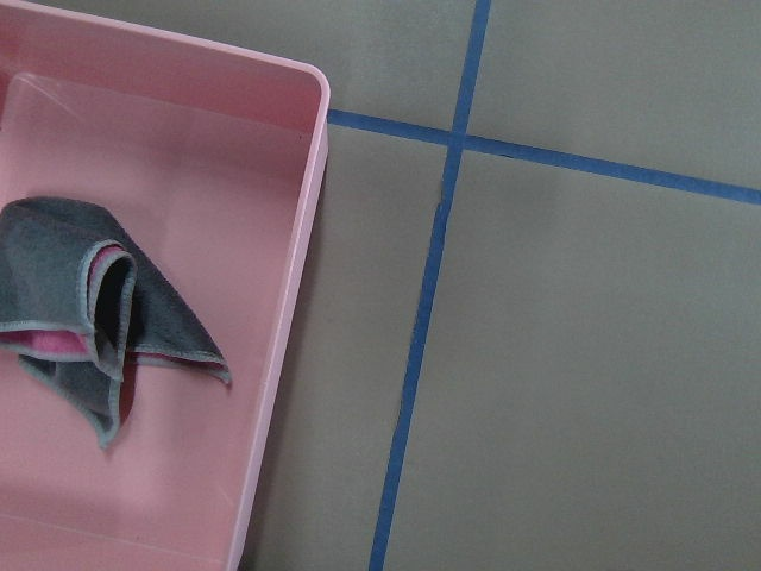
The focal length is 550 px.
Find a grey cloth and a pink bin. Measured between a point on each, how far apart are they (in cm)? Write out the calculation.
Grey cloth: pixel (54, 256), depth ≈ 31.1 cm
Pink bin: pixel (312, 179), depth ≈ 28.4 cm
Gap across the image ≈ 15.5 cm
Depth gap = 31.1 − 28.4 = 2.7 cm
Total distance = √(gap across the image² + depth gap²) = √(15.5² + 2.7²) = 15.7 cm
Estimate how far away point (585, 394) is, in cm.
38.7
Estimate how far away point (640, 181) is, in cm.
38.6
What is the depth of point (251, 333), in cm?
38.3
